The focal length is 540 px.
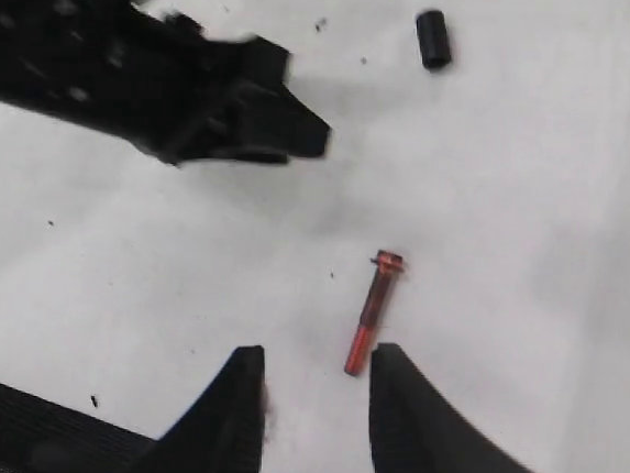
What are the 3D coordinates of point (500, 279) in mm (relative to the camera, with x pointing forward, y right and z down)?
(291, 99, 23)

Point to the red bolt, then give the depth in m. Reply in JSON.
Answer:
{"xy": [373, 311], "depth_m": 0.305}

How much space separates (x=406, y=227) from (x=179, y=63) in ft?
0.503

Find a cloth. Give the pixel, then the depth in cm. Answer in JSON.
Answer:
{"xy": [527, 252], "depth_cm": 28.9}

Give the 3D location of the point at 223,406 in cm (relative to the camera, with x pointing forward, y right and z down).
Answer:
(8.8, -1.5, 2.7)

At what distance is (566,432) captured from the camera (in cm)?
27.0

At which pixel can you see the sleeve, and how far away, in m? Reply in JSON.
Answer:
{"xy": [433, 37], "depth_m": 0.310}

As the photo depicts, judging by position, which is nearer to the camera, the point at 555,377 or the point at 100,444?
the point at 555,377

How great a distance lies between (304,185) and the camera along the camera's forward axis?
0.334 metres

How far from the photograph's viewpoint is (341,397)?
0.306 metres

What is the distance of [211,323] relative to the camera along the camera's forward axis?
337 mm

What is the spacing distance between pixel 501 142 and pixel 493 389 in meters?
0.134

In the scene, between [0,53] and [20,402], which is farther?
[20,402]

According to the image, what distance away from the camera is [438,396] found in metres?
0.092

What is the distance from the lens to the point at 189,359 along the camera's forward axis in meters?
0.338

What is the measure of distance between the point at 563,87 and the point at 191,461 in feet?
0.965

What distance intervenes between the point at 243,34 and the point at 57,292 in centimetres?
21.8

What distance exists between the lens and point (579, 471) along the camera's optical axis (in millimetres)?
266

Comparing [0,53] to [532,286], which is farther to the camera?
[532,286]

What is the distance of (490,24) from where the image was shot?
0.316 meters
